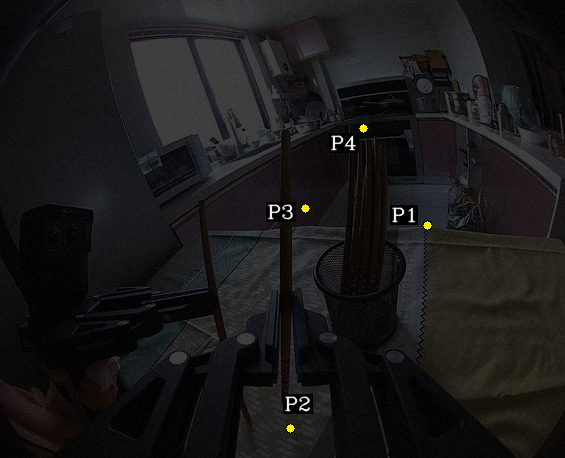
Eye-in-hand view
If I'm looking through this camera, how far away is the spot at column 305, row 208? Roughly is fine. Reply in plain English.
Close to 1.6 meters.
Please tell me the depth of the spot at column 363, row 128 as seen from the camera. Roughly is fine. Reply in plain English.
It's about 2.0 meters away.
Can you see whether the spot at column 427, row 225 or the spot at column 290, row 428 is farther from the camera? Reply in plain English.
Probably the spot at column 427, row 225.
